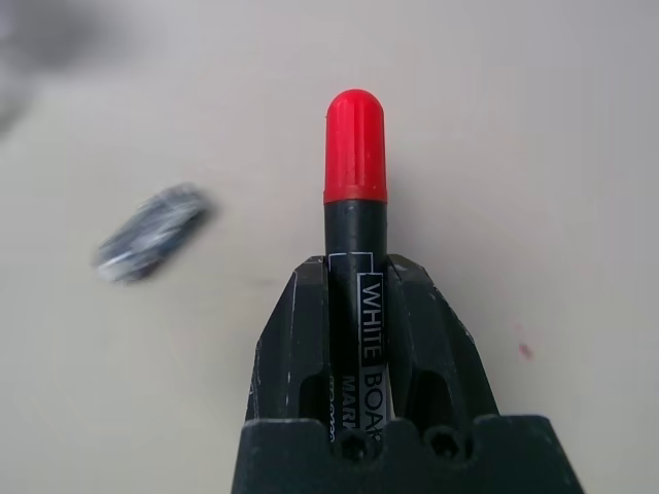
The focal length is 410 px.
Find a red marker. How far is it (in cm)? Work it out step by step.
Location: (355, 145)
Edges: (328, 265), (386, 264)
Apparent size = √((386 - 328)² + (265 - 264)²) = 58 px
True size ≈ 1.6 cm
Depth = focal length · true size / apparent size = 410 · 1.6 / 58 = 11.3 cm
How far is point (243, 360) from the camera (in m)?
0.173
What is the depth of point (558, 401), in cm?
18.5
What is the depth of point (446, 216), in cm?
19.4
